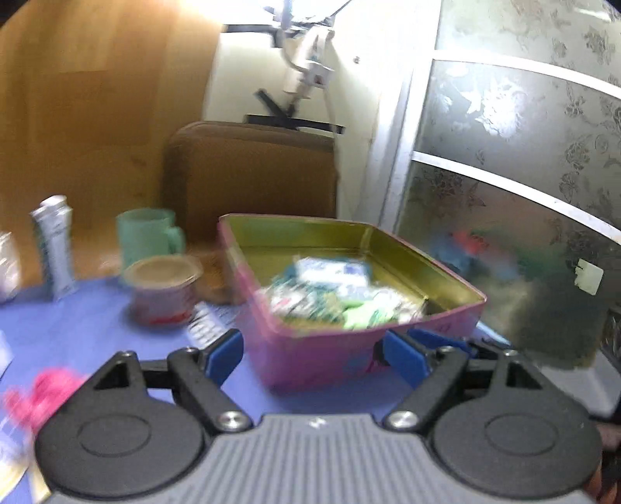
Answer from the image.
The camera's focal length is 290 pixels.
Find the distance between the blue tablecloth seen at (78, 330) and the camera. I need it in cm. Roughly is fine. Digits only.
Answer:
24
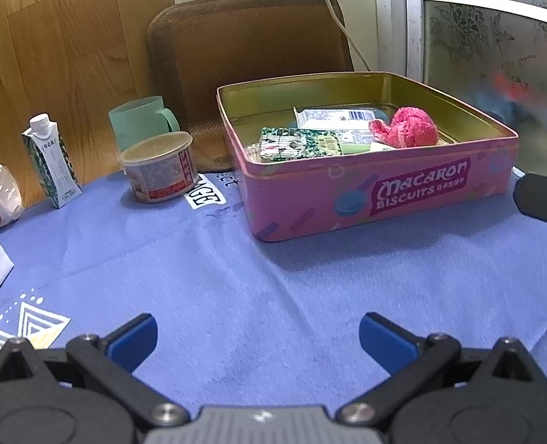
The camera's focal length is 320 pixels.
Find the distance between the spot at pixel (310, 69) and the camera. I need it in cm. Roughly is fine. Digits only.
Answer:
54
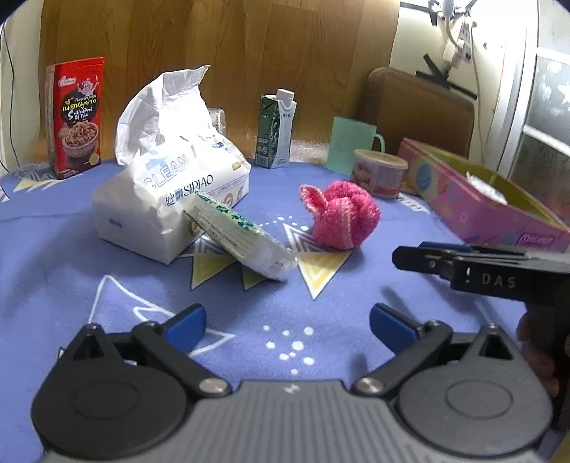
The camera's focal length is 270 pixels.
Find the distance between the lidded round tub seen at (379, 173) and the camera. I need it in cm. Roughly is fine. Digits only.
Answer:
35
